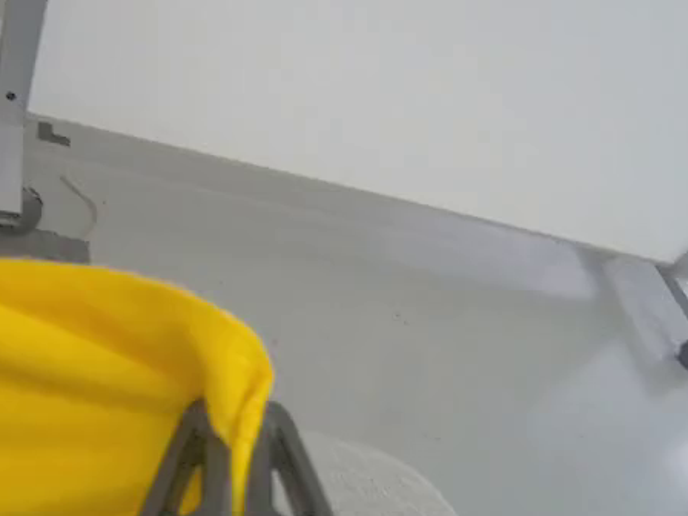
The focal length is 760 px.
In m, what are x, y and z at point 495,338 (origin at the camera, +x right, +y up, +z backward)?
(0.229, -0.128, -1.218)

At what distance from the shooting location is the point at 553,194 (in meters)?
1.258

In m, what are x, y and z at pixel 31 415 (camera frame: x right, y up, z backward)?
(-0.053, -0.027, -0.122)

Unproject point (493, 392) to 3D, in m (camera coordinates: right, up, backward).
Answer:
(0.213, -0.196, -1.128)

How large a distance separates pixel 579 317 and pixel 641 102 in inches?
14.64

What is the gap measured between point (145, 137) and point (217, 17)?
19.2cm

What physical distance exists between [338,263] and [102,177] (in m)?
0.375

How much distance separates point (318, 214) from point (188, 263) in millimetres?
292

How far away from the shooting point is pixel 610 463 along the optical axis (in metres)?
1.137

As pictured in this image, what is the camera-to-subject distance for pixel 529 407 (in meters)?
1.138

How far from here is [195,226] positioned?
1.066 metres

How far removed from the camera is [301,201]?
48.60 inches

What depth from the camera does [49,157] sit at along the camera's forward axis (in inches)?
39.51

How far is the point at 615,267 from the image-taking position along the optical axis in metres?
1.520

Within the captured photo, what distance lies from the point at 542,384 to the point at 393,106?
47.2 centimetres

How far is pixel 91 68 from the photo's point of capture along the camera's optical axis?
92.5cm

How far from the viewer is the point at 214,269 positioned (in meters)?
1.028

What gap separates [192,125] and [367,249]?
35.9cm
